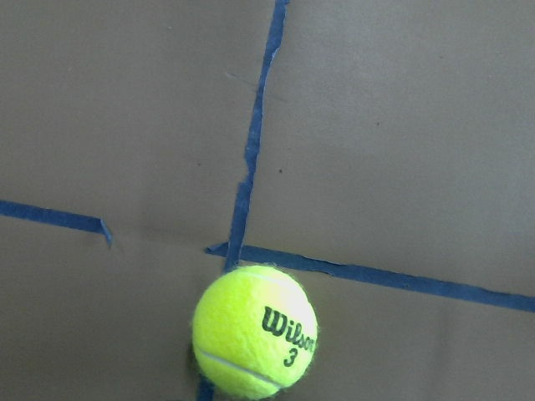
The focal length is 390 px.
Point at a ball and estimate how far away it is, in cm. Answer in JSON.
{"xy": [255, 325], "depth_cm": 18.7}
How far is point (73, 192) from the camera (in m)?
0.262
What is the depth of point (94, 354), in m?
0.249
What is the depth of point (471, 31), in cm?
27.2
